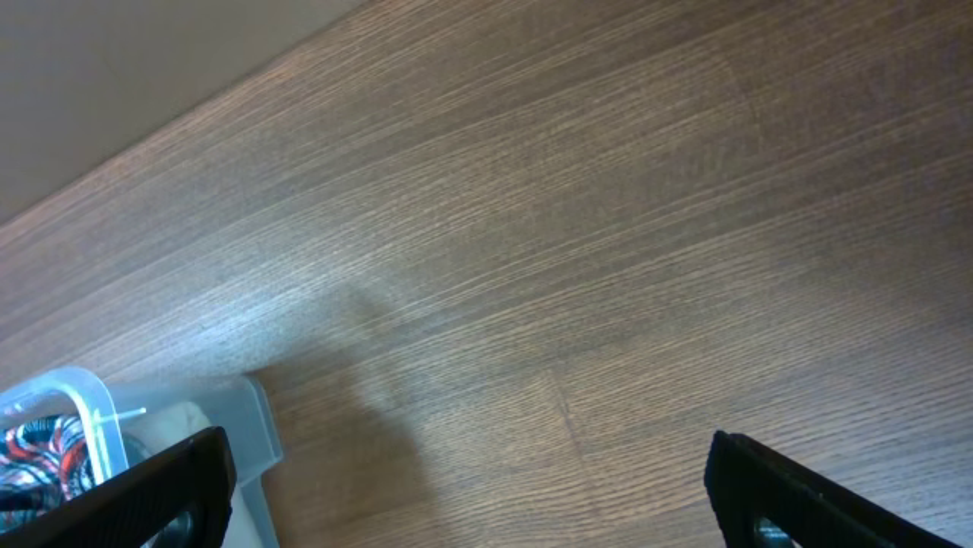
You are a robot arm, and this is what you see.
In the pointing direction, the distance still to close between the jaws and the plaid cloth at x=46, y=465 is 4 inches.
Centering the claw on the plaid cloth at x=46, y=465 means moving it 9 inches to the left and 5 inches down.
